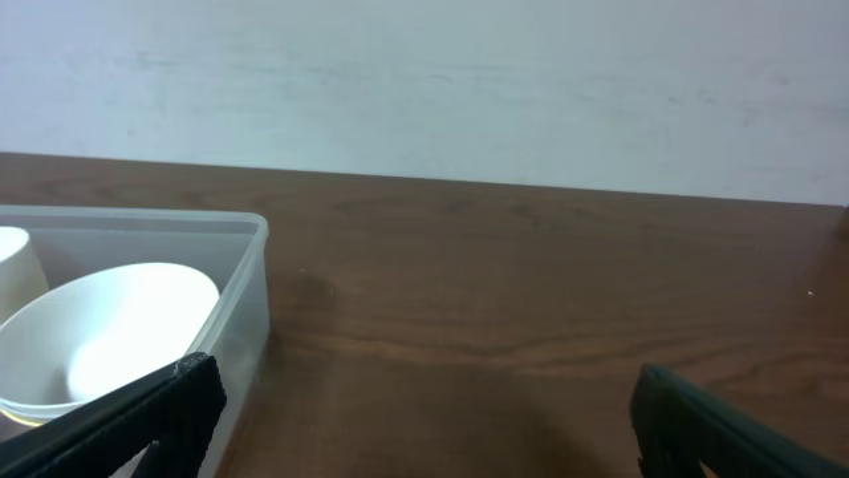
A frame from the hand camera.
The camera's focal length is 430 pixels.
range to the white bowl near (113, 324) from gripper tips: 27.0 cm
the container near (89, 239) side relative to gripper (left/right): left
the container along-axis offset from fingertips: 20.1 cm
